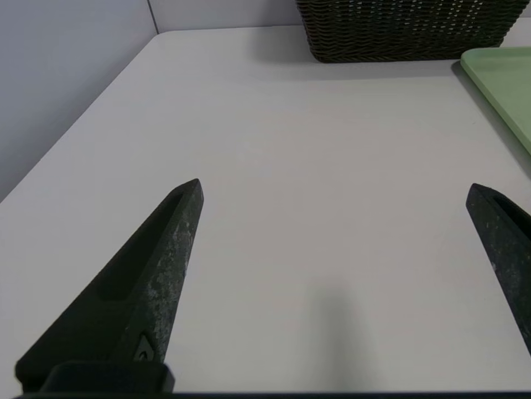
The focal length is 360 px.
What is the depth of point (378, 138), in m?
0.319
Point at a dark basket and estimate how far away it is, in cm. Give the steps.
Location: (366, 29)
Endpoints: (306, 31), (507, 31)
Size in pixels = 507 - 306 = 201 px
Actual size ≈ 23.7 cm
Distance = focal length · actual size / size in pixels = 360 · 23.7 / 201 = 42.4 cm
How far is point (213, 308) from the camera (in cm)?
20.0
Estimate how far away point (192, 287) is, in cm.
21.1
